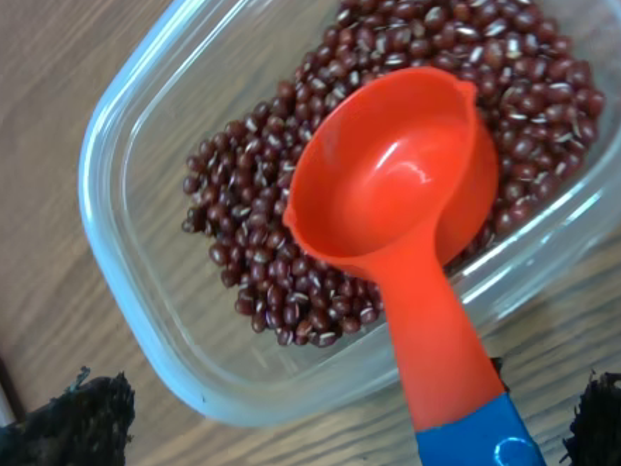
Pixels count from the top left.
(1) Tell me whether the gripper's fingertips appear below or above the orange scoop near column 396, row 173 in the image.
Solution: below
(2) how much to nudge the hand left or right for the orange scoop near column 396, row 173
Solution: right 0.012m
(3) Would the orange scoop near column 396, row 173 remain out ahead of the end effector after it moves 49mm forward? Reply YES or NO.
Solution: YES
